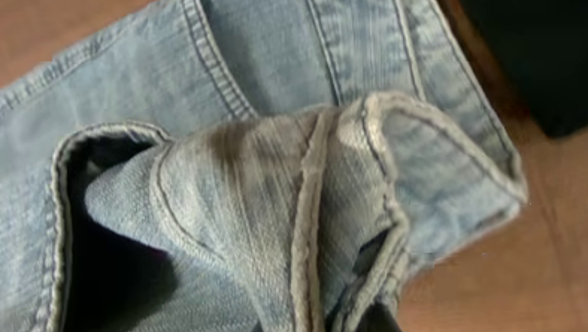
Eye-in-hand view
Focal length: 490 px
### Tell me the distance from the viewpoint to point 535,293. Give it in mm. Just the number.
200

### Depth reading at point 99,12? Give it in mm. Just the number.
282

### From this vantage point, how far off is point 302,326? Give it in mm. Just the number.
77

